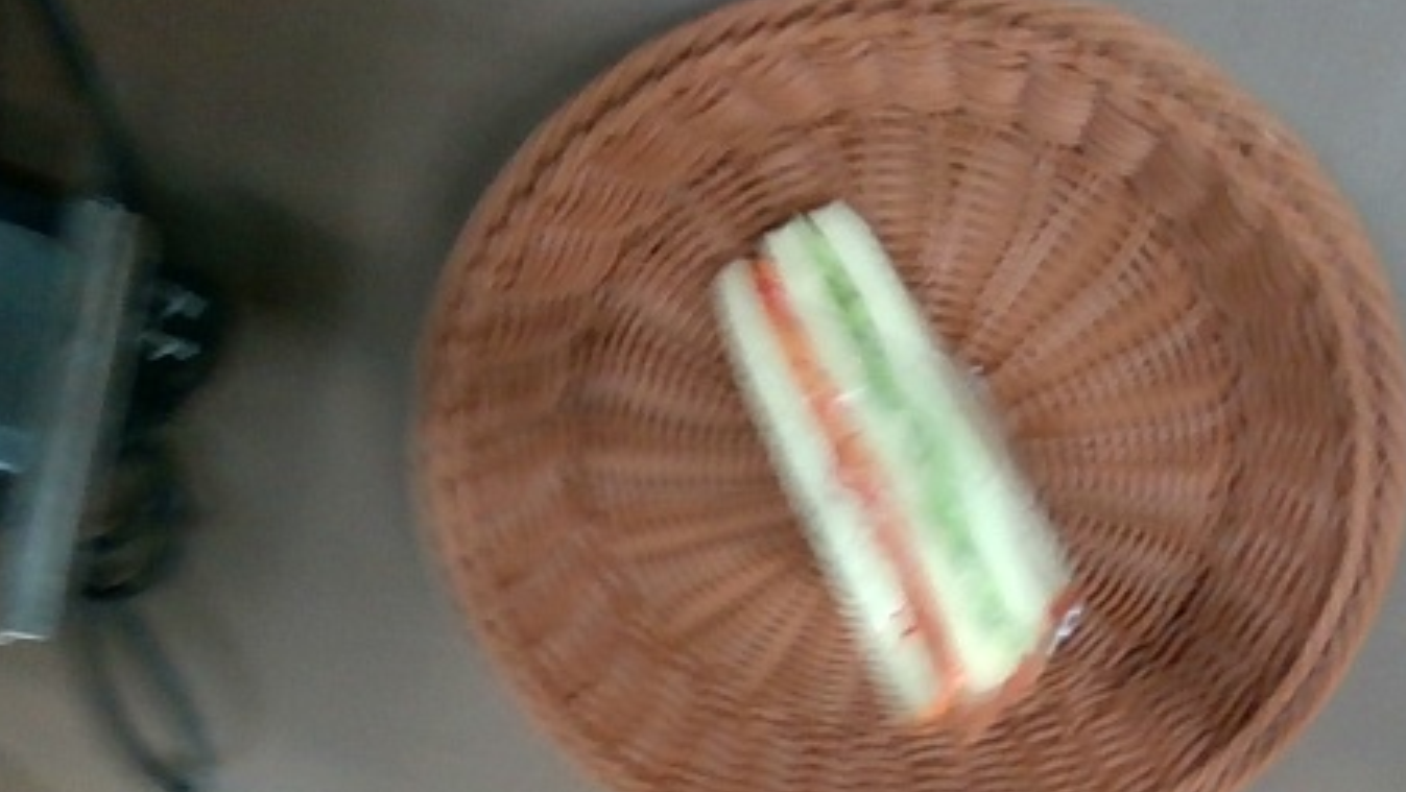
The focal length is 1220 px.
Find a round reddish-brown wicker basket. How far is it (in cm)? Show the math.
Pixel: (1119, 239)
Opposite edges: (582, 95), (1258, 771)
Span in pixels = √((1258 − 582)² + (771 − 95)²) = 956 px
Physical span ≈ 28.5 cm
Depth = focal length × physical span / span in pixels = 1220 × 28.5 / 956 = 36.4 cm
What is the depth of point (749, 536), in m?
0.413
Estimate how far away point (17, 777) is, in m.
0.514
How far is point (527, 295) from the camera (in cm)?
36.5
